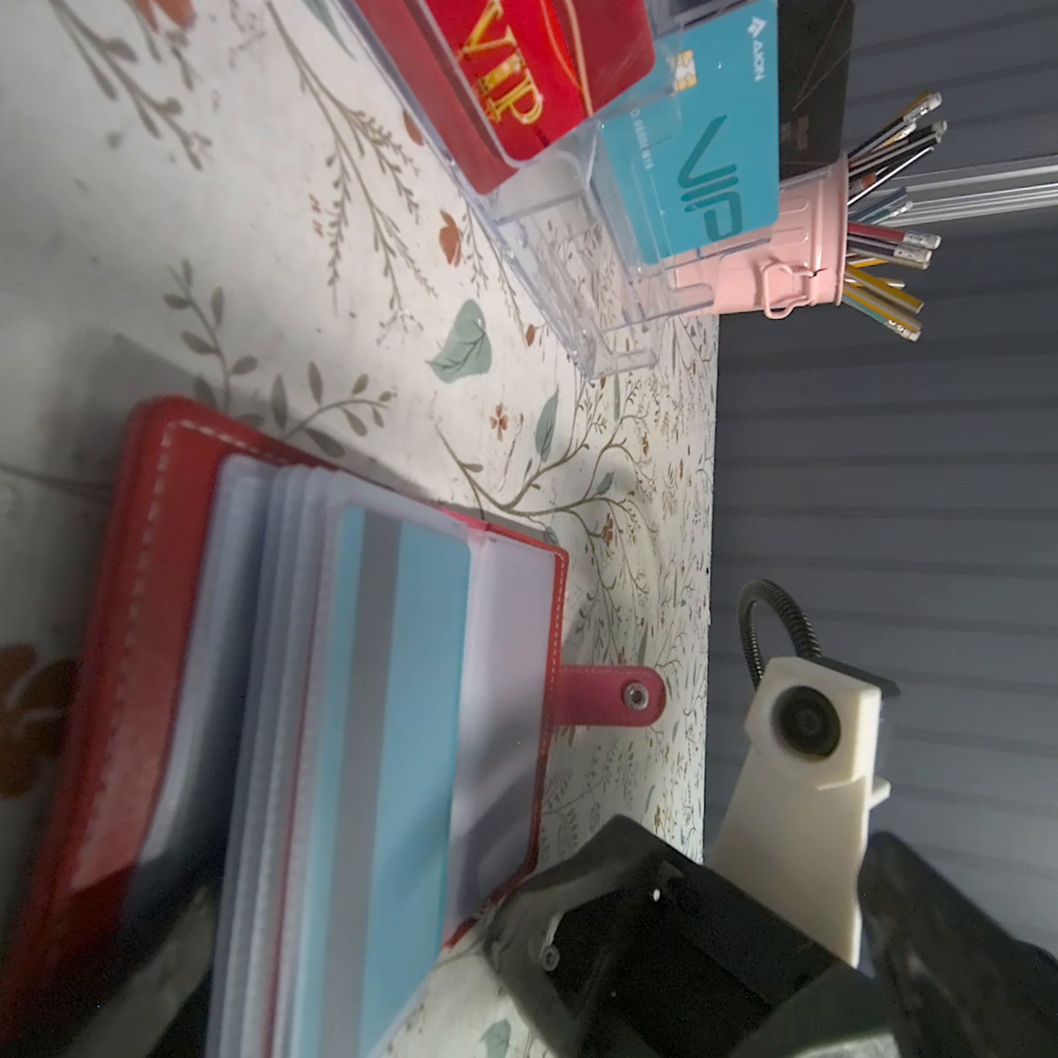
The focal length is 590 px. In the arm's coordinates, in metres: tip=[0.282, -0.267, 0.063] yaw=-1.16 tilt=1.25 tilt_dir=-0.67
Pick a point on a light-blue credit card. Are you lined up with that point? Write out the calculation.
Light-blue credit card: at (420, 733)
Going straight down, the gripper lands at: (380, 837)
Offset right in the image ≈ 0.014 m
Offset up in the image ≈ 0.014 m
Image right, in the arm's axes = (cos(yaw), sin(yaw)) = (cos(-1.16), sin(-1.16)) = (0.399, -0.917)
Image up, in the arm's axes = (-sin(yaw), cos(yaw)) = (0.917, 0.399)
Move = offset right * image right + offset up * image up = 0.014 * (0.399, -0.917) + 0.014 * (0.917, 0.399) = (0.018, -0.007) m
Target = tip + move = (0.282, -0.267) + (0.018, -0.007) = (0.300, -0.274) m
Distance to move = sqrt(0.018^2 + (-0.007)^2) = 0.019 m
Lined up (within 0.02 m)? 0.019 < 0.02, so yes
